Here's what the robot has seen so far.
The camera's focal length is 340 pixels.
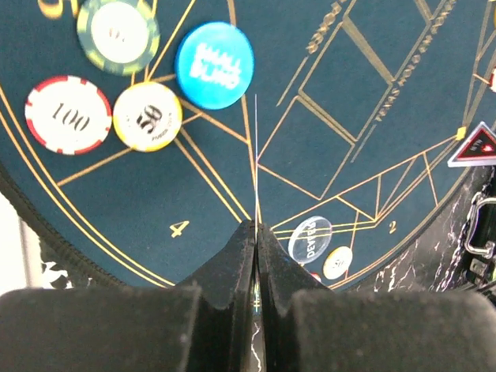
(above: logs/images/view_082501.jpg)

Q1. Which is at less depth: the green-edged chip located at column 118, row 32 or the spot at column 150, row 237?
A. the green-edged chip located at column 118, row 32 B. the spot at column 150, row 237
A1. A.

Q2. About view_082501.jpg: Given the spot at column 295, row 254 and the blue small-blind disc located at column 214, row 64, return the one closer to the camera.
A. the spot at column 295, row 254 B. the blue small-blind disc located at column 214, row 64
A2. B.

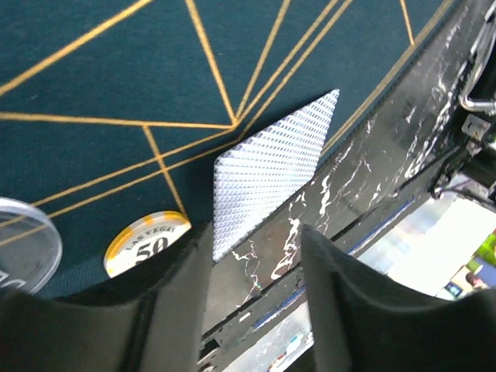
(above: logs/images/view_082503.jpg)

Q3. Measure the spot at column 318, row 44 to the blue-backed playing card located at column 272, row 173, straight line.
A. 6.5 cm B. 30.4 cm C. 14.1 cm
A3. A.

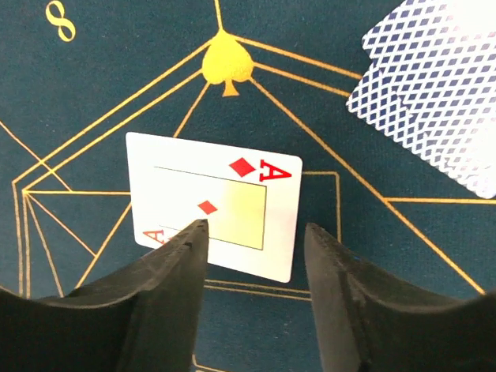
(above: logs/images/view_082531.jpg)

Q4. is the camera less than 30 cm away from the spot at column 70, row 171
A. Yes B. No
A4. A.

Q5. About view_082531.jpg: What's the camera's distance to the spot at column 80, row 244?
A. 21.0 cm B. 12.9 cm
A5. A.

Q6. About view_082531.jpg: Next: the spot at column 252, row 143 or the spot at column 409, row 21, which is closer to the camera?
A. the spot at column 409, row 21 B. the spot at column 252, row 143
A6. A.

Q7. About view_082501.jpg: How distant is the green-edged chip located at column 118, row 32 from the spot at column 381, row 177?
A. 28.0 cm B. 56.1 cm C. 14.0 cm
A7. A.

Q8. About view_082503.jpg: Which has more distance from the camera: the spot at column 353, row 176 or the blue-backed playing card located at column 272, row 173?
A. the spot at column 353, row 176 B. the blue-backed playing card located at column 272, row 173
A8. A.

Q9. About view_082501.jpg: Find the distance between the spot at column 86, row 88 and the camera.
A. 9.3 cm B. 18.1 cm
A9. B.

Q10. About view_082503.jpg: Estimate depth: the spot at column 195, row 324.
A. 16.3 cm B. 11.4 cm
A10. B.

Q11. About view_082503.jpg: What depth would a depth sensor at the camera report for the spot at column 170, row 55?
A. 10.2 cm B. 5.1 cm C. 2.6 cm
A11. A.

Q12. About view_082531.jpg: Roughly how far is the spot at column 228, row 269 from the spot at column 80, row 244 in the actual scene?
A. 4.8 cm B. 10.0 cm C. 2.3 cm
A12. B.

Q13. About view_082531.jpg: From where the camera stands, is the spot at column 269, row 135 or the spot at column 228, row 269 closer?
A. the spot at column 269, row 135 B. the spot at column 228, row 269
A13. A.

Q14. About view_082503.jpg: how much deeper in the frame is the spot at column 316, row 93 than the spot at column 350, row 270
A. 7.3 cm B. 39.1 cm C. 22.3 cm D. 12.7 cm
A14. A.

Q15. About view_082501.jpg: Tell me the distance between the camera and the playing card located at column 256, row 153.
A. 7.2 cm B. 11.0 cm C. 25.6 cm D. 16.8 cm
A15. C.

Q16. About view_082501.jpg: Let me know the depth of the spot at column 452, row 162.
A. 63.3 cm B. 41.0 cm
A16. B.

